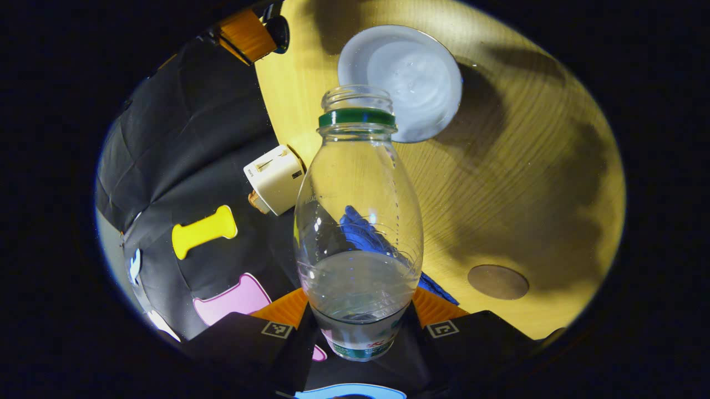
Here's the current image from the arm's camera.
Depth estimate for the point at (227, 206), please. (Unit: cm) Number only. 46.7
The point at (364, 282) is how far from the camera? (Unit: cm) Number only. 7.6
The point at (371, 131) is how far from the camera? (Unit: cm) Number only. 7.4
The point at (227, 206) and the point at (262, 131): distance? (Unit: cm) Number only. 32.7
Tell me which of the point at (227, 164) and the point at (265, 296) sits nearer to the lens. point at (265, 296)
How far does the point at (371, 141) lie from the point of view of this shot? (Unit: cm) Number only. 7.4
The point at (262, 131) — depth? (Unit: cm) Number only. 53.9
